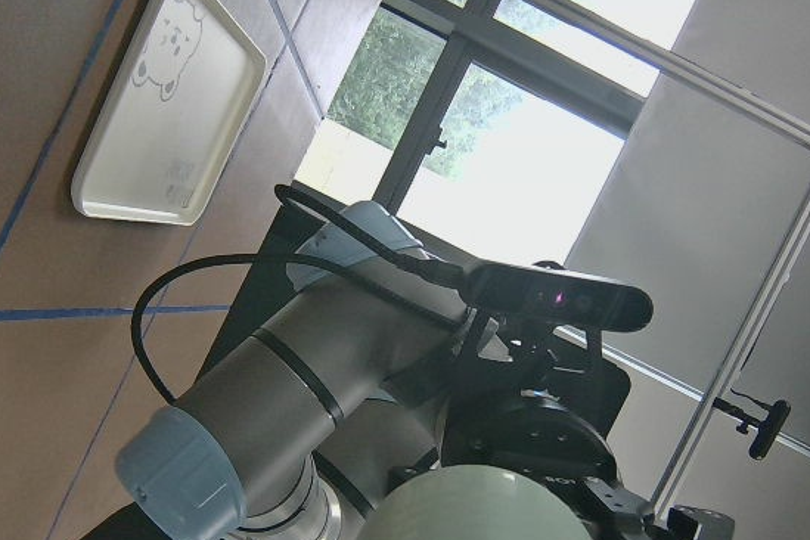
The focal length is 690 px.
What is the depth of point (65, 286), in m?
0.628
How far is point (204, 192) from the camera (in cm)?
84.3
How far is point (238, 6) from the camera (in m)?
0.701
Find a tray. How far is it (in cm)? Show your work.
Position in the image: (177, 104)
Edges: (127, 218), (222, 4)
Span in pixels = sqrt((222 - 127)**2 + (218 - 4)**2) = 234 px
Real span ~ 22.3 cm
Distance from the camera = focal length * real span / span in pixels = 690 * 22.3 / 234 = 65.8 cm
